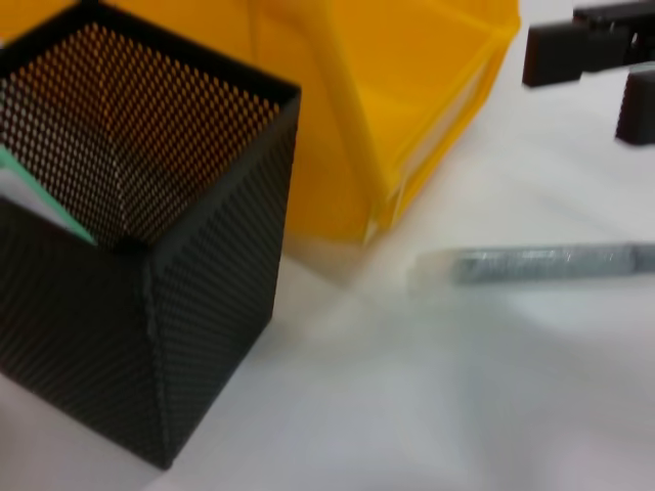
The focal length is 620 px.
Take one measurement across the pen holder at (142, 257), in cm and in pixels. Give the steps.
Physical size ≈ 12.8 cm
Edges: (103, 434), (157, 27)
Size in the image = √((157 − 103)² + (434 − 27)²) = 411 px
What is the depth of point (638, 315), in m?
0.271
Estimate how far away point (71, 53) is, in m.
0.181
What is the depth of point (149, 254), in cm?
12.6
